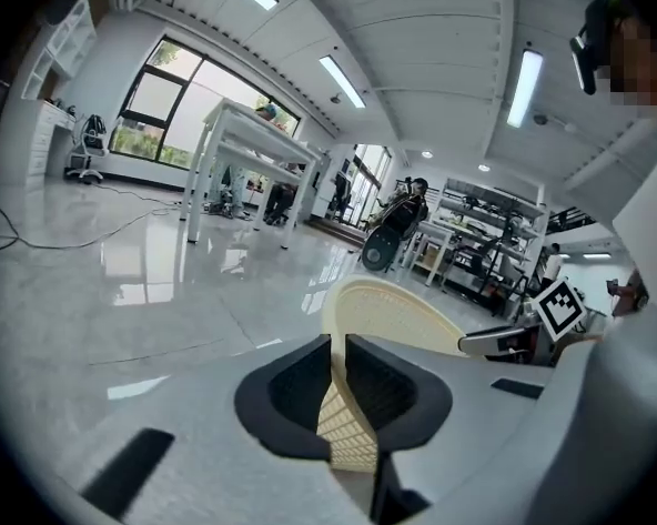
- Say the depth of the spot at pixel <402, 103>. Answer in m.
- 2.158 m
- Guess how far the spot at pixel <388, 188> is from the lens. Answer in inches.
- 223.7 in
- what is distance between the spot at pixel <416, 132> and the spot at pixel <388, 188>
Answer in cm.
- 288.9 cm
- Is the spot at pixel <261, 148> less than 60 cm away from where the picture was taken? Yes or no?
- no
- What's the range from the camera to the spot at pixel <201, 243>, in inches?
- 33.2 in
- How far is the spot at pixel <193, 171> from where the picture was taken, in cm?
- 95.4 cm
